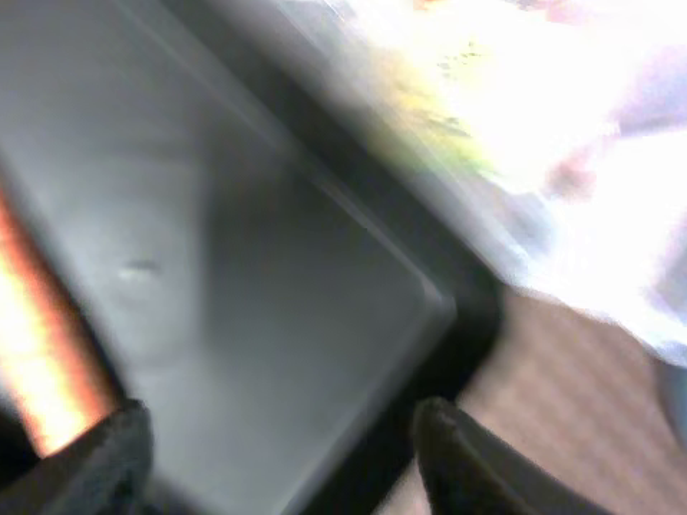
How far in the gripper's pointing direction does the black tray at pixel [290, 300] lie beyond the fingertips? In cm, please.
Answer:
11.0 centimeters
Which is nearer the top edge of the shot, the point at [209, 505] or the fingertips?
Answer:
the fingertips
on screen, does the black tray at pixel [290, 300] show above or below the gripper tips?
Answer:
above
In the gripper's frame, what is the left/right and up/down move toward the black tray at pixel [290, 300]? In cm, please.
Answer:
right: 0.6 centimeters / down: 3.8 centimeters
